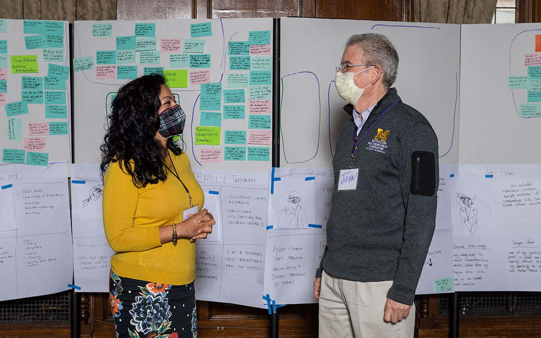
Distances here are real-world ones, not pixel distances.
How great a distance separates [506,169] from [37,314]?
9.98ft

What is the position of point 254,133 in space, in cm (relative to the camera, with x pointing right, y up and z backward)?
(-9, 21, -258)

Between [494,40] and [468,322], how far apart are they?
1778 millimetres

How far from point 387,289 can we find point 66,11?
242cm

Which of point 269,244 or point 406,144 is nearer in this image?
point 406,144

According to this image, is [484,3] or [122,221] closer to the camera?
[122,221]

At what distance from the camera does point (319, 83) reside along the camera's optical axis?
2.56 metres

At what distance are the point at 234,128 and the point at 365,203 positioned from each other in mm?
1214

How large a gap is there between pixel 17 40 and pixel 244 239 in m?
1.74

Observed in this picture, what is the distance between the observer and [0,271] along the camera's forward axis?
2.51 metres

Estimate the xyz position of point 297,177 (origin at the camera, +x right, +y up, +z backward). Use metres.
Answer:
(0.16, -0.05, -2.59)

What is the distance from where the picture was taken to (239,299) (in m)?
2.62

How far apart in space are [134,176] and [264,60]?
51.1 inches

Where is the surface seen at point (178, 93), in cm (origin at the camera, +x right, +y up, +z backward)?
(-54, 44, -258)

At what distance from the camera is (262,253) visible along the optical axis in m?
2.59

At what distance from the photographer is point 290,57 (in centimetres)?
255

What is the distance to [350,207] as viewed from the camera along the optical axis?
1.60 m

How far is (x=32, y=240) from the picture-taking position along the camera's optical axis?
255 cm

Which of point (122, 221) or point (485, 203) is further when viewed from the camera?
point (485, 203)

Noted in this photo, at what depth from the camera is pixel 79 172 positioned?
258 cm

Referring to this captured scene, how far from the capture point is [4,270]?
252cm
